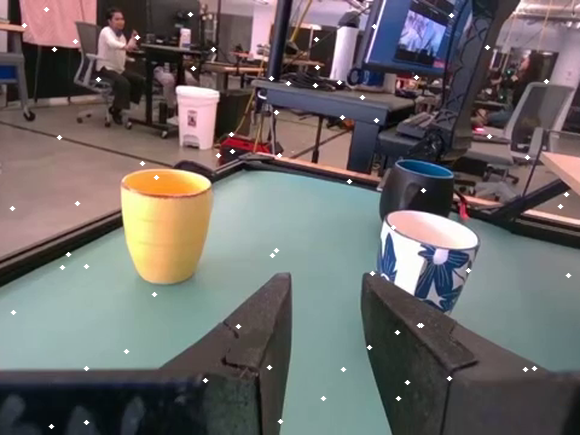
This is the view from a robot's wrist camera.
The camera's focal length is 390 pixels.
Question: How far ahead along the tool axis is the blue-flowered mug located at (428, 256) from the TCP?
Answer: Close to 18.6cm.

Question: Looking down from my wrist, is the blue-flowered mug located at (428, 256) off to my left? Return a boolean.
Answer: false

